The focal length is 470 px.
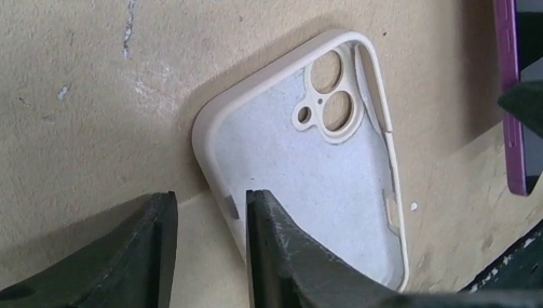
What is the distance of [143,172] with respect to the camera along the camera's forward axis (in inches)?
5.56

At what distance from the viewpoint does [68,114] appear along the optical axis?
121 mm

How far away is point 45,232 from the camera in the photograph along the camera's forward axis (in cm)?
12.9

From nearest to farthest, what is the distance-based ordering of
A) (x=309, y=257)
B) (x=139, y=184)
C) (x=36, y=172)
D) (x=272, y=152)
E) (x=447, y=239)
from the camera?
(x=309, y=257) < (x=36, y=172) < (x=139, y=184) < (x=272, y=152) < (x=447, y=239)

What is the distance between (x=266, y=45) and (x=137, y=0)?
47 mm

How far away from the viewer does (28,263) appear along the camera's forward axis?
0.422 ft

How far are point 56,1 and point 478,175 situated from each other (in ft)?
0.821

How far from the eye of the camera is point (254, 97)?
0.506 ft

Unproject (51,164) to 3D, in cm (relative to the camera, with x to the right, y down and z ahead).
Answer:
(-6.0, 0.3, 12.3)

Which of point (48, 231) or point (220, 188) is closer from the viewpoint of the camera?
point (48, 231)

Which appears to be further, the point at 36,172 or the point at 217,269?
the point at 217,269

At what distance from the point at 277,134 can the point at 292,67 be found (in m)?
0.025

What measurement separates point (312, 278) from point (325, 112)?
10.9 cm

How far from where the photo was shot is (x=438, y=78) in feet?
0.729

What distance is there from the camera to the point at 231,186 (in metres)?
0.162

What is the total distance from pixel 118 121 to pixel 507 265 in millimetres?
321

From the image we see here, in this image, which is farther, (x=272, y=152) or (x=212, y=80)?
(x=272, y=152)

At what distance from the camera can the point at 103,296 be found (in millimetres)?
68

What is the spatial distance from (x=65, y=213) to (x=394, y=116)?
144 millimetres

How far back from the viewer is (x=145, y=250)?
0.096 m

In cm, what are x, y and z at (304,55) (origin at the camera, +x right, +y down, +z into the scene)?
(1.1, -3.4, 15.9)

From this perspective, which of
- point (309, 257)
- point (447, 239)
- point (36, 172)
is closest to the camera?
point (309, 257)

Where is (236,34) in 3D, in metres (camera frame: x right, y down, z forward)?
(-0.011, -0.038, 0.145)
